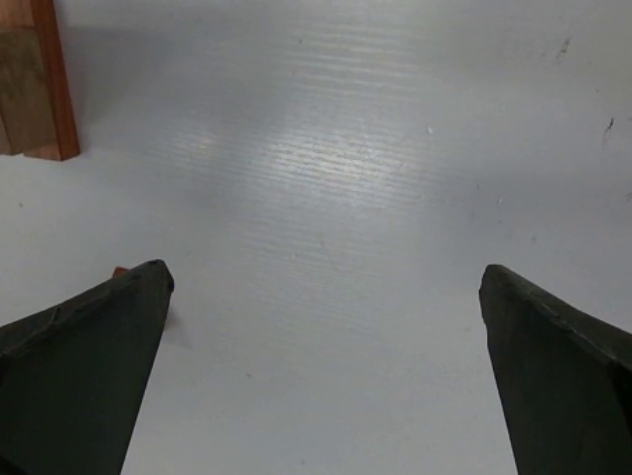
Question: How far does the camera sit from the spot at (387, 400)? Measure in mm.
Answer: 309 mm

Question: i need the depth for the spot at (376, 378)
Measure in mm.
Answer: 305 mm

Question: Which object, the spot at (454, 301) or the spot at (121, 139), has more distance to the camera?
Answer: the spot at (121, 139)

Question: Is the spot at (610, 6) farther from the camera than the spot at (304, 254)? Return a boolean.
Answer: false

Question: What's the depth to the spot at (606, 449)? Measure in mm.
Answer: 78 mm

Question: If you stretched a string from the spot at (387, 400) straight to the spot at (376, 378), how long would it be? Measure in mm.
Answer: 15 mm

